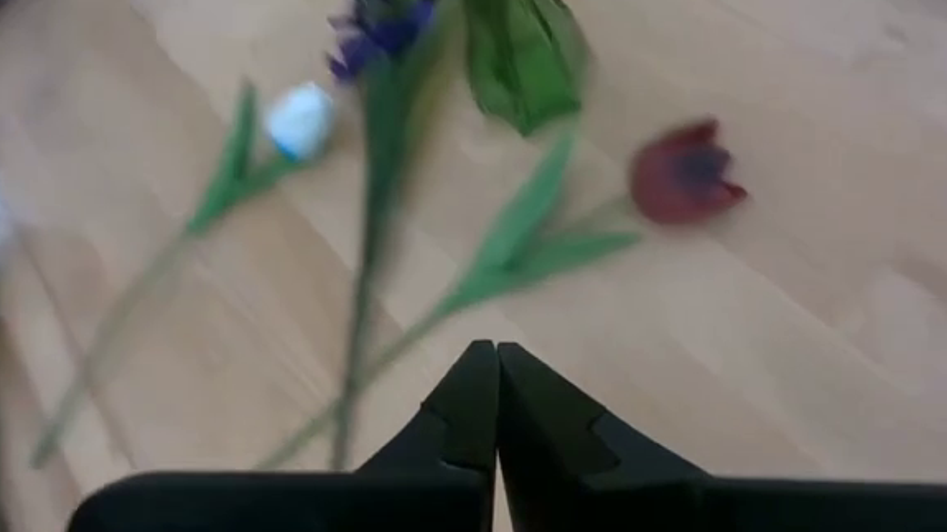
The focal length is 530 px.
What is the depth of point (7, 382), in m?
0.392
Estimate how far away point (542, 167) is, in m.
0.261
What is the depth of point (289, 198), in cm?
33.5
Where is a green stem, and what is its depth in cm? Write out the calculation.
Location: (114, 322)
Edges: (33, 453), (177, 234)
Span in the image = √((177 - 33)² + (453 - 234)²) = 262 px
Actual span ≈ 18.5 cm
Depth = focal length · actual span / span in the image = 530 · 18.5 / 262 = 37.4 cm
